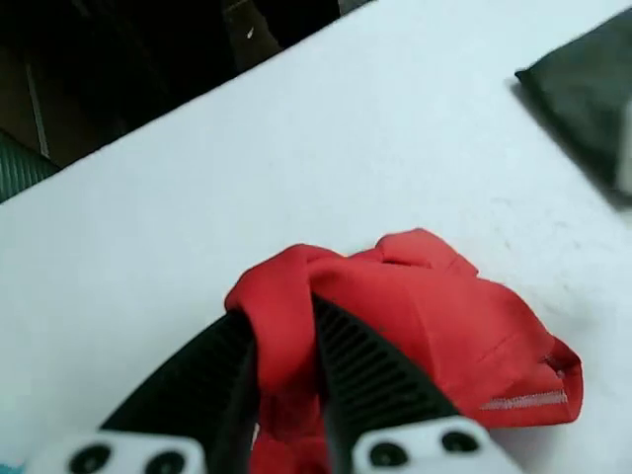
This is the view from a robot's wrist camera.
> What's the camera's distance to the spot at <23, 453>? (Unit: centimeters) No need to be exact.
about 36 cm
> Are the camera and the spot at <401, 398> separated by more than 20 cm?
no
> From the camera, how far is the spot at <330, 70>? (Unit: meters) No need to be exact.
about 0.45 m
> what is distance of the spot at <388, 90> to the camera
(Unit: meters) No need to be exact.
about 0.42 m
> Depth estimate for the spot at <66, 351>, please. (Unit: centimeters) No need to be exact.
about 39 cm
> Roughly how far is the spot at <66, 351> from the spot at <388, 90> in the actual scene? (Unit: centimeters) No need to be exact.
about 37 cm
